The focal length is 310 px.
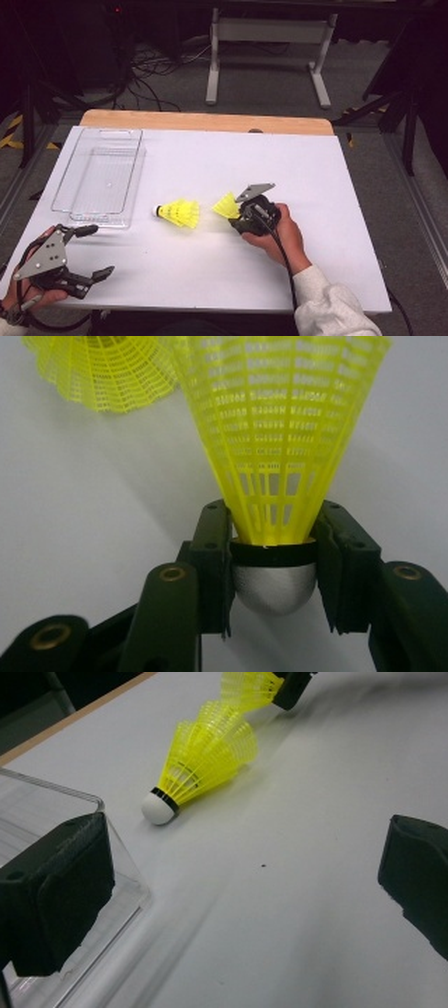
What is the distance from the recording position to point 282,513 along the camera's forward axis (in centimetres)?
7.5

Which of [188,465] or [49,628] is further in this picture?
[188,465]

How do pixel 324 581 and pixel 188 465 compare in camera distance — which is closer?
pixel 324 581

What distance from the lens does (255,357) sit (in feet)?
0.212

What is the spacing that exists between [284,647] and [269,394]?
91mm

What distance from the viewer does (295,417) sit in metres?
0.068

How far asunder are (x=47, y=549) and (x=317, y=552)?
107 millimetres

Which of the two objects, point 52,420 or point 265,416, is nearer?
point 265,416

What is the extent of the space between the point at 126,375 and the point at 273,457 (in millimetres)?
111

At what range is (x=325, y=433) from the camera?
0.070 m

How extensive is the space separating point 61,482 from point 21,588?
46mm

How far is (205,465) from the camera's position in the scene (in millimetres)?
140

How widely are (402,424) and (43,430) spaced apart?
0.574 feet

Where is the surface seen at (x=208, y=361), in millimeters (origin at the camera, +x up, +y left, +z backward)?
(32, 3, -68)

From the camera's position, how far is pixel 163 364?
15.4cm

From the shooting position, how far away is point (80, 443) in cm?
14.6

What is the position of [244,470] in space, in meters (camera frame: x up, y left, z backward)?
(0.008, -0.005, -0.074)

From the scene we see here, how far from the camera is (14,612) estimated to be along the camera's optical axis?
0.120m

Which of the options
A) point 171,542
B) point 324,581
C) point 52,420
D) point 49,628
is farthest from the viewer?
point 52,420

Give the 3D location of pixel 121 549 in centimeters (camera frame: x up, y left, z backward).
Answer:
(-1.9, 4.2, -12.7)

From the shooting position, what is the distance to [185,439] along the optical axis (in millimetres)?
145

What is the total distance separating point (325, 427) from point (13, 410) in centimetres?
15.4

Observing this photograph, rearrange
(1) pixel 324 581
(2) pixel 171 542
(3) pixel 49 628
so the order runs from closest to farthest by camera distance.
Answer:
(3) pixel 49 628, (1) pixel 324 581, (2) pixel 171 542
